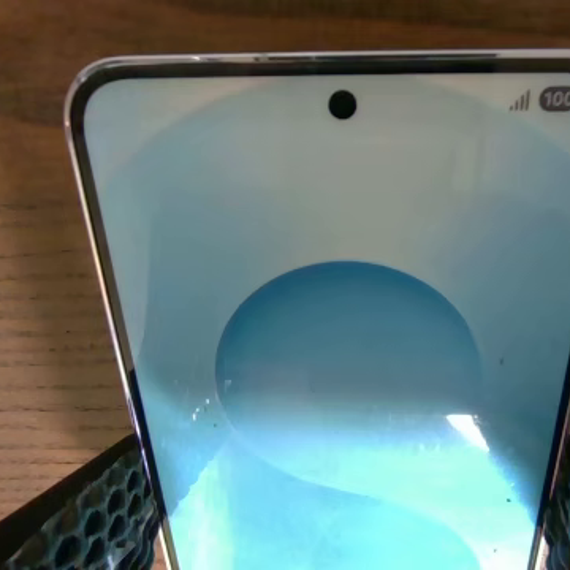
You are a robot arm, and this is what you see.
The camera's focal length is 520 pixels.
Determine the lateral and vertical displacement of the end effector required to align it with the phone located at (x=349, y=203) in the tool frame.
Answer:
right by 0.002 meters and up by 0.052 meters
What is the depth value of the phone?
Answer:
0.069 meters
